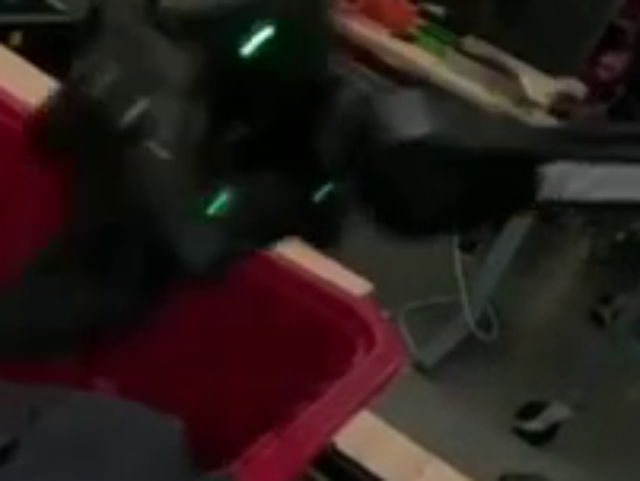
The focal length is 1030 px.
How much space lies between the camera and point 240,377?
0.636 m

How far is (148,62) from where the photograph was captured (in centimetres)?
46.3

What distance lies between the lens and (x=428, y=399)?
110.86 inches

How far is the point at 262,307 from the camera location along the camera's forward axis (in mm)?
621

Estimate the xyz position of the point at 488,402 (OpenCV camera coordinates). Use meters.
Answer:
(0.481, 0.468, 2.946)

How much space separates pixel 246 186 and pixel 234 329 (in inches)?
6.27

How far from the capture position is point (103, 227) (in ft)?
1.372

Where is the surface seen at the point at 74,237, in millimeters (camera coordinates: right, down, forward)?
(-101, -1, 424)

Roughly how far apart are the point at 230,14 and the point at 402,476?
21.88 inches

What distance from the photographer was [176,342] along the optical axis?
2.130ft

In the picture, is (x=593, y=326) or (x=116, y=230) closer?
(x=116, y=230)

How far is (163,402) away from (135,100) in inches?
10.50

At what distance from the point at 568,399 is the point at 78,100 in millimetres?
2848

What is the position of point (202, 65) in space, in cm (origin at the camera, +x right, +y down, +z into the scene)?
(-5.3, -7.8, 47.2)

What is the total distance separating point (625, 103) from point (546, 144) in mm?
2455

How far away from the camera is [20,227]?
676 mm

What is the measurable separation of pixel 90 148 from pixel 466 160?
17.5cm

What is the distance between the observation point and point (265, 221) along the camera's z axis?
0.494 meters

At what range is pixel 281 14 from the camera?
1.555 ft
